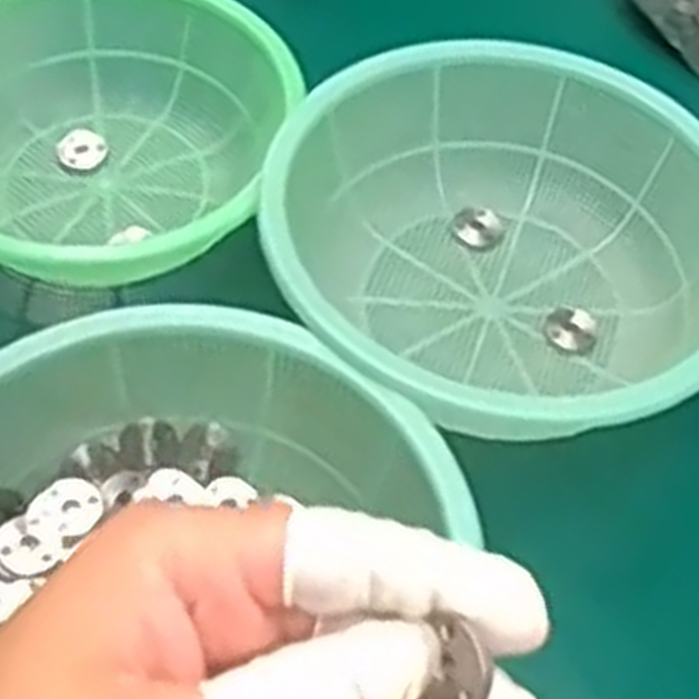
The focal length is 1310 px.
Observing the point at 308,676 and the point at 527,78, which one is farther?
the point at 527,78

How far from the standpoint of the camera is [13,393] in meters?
0.446

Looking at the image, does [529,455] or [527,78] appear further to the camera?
[527,78]

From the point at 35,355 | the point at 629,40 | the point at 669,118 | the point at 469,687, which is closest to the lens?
the point at 469,687

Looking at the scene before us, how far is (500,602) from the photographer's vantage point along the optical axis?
0.907ft

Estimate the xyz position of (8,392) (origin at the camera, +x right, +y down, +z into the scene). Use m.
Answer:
(-0.113, 0.013, 0.444)

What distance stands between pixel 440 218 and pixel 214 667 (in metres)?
0.315

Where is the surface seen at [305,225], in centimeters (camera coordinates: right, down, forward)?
(-1.8, -5.1, 53.5)

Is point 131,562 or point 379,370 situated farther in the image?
point 379,370

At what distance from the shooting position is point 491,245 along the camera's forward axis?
1.834 ft

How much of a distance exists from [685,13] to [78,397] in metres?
0.345

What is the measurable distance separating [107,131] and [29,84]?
41 mm

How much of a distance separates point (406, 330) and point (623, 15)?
24.1 centimetres

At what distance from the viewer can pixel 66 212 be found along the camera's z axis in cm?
55.5

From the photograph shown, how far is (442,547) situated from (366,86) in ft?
0.961

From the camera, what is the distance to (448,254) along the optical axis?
55.5 centimetres

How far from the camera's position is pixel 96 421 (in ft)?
1.540

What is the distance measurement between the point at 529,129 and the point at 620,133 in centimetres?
3.9

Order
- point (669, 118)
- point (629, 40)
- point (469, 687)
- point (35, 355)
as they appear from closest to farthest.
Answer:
1. point (469, 687)
2. point (35, 355)
3. point (669, 118)
4. point (629, 40)

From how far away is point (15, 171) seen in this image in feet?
1.854

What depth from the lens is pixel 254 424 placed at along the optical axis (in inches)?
19.16

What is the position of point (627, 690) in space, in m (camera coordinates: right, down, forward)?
(0.093, 0.113, 0.450)

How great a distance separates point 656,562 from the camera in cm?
47.6
